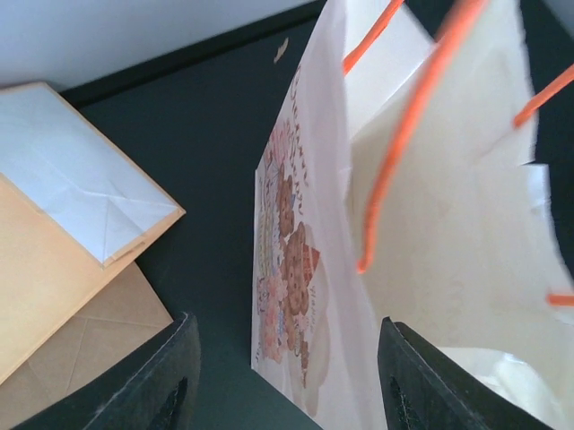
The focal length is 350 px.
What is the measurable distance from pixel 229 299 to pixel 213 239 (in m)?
0.06

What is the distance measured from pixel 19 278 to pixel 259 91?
30.8 centimetres

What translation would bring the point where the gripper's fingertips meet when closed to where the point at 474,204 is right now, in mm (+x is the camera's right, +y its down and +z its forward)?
(92, -40, 78)

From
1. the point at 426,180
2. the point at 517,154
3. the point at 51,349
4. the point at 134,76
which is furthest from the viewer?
the point at 134,76

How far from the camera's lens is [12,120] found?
1.062 ft

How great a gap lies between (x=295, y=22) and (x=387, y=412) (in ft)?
1.55

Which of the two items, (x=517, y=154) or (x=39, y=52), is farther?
(x=39, y=52)

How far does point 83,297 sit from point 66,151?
14.0 cm

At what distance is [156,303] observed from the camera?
337 millimetres

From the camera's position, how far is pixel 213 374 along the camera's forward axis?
13.33 inches

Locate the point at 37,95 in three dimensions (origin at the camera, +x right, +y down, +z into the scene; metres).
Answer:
(-0.257, -0.125, 0.356)

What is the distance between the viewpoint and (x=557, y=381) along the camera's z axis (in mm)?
126

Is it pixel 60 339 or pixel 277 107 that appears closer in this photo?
pixel 60 339

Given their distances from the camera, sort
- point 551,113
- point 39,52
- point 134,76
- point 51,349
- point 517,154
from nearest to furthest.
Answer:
point 517,154
point 51,349
point 39,52
point 134,76
point 551,113

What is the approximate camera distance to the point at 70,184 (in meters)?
0.32

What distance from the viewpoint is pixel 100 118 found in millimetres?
382

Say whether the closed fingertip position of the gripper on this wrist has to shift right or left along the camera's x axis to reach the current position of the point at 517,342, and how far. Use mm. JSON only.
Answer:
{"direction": "right", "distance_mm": 96}

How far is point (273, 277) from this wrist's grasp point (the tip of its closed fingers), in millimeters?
184

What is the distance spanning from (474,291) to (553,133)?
0.43 metres

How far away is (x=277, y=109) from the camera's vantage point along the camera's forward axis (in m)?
0.42

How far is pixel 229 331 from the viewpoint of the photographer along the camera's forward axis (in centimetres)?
35.0

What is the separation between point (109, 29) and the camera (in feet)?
1.19

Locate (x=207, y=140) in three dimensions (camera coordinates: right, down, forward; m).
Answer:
(-0.090, -0.087, 0.394)

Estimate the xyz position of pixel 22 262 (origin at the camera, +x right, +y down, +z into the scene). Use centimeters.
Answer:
(-23.5, 4.0, 30.8)

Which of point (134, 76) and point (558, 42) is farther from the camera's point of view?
point (558, 42)

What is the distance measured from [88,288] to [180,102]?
222mm

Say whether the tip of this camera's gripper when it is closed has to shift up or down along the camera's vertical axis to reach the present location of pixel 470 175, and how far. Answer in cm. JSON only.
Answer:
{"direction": "up", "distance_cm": 5.4}
